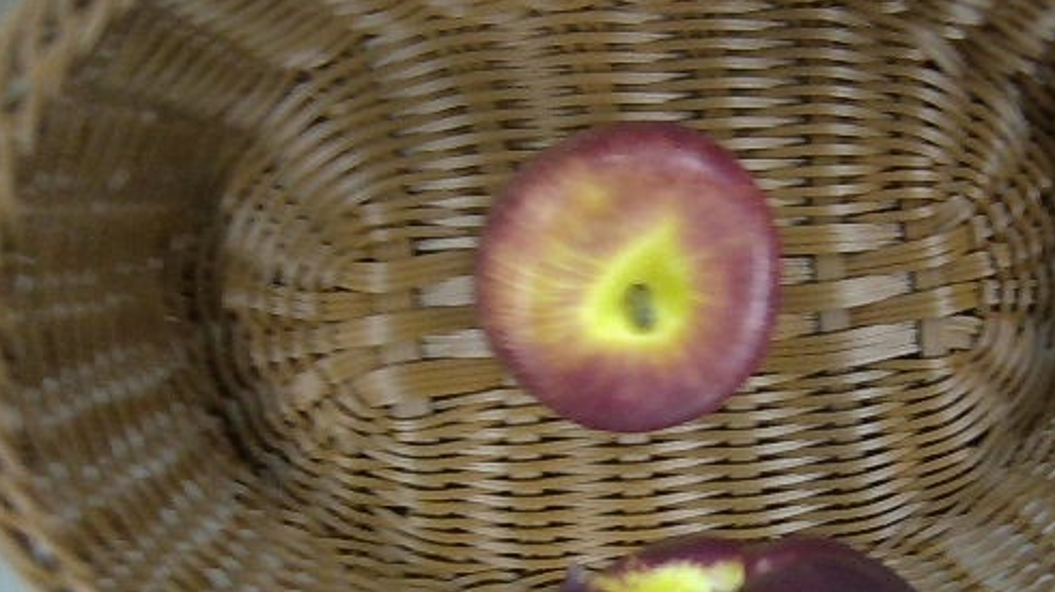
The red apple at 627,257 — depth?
Approx. 227 millimetres

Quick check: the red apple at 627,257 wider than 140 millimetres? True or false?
False

